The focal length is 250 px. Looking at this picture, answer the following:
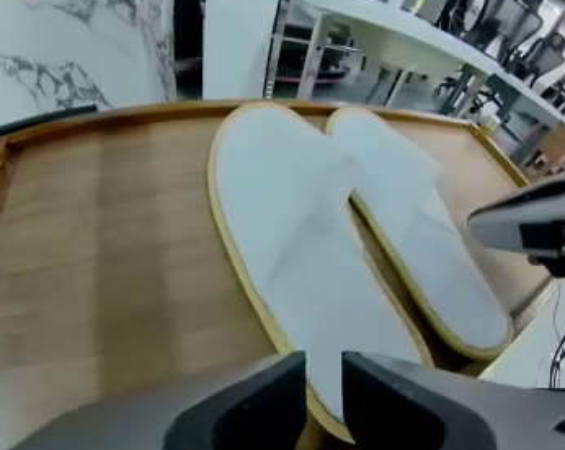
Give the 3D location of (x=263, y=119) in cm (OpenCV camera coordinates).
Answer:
(-1.9, -9.7, 22.0)

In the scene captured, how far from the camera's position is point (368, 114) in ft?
0.86

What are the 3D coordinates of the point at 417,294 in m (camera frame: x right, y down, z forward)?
(0.095, 0.049, 0.154)

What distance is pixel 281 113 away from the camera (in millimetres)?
229

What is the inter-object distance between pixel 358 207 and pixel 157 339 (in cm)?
16.9

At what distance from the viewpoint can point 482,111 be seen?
1.93 metres

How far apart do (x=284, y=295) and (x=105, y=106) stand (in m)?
0.46

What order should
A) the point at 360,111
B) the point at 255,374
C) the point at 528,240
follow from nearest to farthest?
the point at 255,374 < the point at 528,240 < the point at 360,111

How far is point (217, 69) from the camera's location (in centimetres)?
74.5

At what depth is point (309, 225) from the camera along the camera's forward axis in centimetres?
17.1

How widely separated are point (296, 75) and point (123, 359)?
1225 millimetres

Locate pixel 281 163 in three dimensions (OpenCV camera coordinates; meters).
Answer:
(-0.001, -0.051, 0.202)

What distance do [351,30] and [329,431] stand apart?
105.8cm

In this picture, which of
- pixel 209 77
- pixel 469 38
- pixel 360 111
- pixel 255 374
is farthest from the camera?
pixel 469 38

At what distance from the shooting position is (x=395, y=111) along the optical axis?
296 millimetres

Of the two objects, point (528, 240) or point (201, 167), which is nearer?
point (528, 240)

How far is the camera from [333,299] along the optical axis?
13.8cm

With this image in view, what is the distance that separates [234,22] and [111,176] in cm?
73.6

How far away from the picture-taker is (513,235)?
0.402ft

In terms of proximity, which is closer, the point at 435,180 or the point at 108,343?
the point at 108,343

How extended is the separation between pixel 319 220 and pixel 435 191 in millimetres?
141

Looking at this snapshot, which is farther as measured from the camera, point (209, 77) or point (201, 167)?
point (209, 77)

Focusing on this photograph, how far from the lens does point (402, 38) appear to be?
570mm
